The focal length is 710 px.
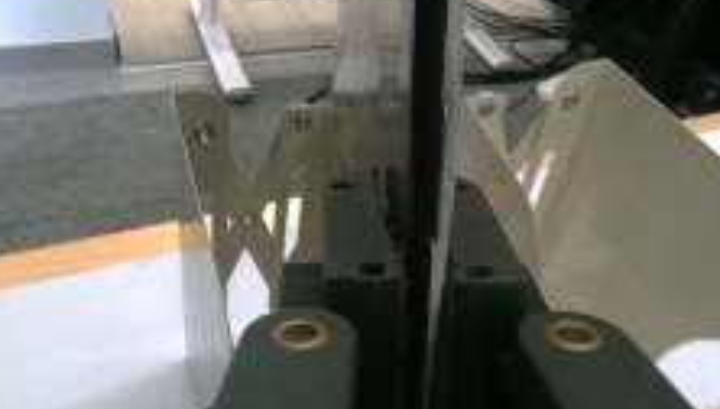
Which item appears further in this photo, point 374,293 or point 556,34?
point 556,34

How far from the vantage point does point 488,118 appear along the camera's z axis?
34.5 centimetres

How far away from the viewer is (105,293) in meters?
0.418

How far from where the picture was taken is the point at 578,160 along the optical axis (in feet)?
1.248

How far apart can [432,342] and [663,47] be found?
73.01 inches

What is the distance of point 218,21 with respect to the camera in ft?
6.309

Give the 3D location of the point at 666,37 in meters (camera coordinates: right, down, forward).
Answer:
(0.741, -0.403, 1.728)

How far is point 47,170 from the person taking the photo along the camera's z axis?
144.9cm

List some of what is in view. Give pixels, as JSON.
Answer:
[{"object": "magazine", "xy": [416, 92]}]

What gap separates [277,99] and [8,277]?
1.365 meters

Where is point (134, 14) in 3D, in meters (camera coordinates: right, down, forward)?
(-0.628, -0.527, 1.971)

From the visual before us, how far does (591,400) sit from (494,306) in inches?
0.76

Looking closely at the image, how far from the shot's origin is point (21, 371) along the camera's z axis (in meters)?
0.371

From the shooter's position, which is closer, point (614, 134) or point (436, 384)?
point (436, 384)

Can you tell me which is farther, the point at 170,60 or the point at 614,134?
the point at 170,60

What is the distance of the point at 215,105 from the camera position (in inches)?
11.51

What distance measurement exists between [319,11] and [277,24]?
16.1cm

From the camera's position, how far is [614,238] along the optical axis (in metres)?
0.362
